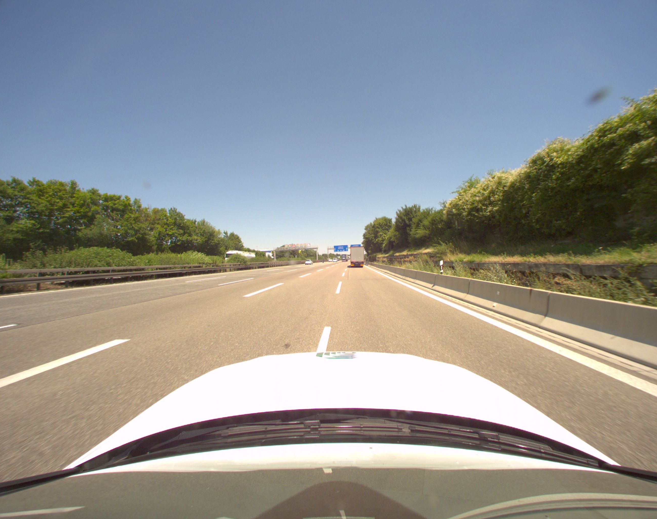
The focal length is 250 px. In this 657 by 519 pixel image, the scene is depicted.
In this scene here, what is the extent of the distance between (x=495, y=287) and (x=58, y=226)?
5771 cm

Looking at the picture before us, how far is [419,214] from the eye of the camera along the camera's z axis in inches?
1012

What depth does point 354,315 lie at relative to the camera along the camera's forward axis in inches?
274

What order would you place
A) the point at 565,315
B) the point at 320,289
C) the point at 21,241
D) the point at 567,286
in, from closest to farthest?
the point at 565,315, the point at 567,286, the point at 320,289, the point at 21,241

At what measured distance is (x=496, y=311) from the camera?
22.8 ft

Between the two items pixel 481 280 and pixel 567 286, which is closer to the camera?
pixel 567 286

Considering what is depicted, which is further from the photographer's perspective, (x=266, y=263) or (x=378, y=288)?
(x=266, y=263)

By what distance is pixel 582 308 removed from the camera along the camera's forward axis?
15.0ft

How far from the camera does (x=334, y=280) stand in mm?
18907

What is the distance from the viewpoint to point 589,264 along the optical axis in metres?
5.80

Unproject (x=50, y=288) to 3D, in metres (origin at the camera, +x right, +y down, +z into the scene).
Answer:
(-15.83, 1.64, 14.35)

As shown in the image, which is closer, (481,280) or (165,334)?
(165,334)

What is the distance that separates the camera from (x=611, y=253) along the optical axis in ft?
19.7

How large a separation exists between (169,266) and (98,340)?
20.7 m

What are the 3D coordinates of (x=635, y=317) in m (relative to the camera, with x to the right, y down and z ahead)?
(4.73, 0.88, 3.71)

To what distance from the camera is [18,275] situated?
12.7 m

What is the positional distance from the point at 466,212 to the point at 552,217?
16.5 feet

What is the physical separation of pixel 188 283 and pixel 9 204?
3247 centimetres

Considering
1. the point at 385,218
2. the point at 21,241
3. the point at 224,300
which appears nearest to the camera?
the point at 224,300

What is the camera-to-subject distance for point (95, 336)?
17.3 feet

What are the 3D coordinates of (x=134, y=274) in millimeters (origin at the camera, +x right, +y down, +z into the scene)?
(-14775, 1114, 19040)

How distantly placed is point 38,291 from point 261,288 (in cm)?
1139

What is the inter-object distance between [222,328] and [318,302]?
4.09 meters
